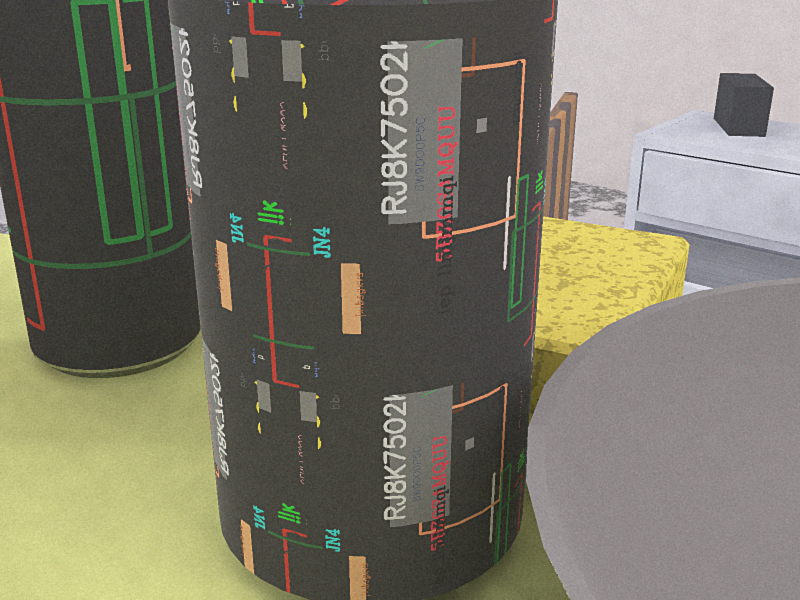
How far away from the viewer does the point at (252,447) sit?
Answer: Approximately 16.7 centimetres
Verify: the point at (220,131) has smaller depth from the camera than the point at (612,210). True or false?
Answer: True
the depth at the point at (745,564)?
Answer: Approximately 18.1 centimetres
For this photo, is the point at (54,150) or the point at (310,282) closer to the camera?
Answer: The point at (310,282)
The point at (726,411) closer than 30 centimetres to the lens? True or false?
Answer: True
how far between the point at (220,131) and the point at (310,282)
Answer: Approximately 2.8 centimetres
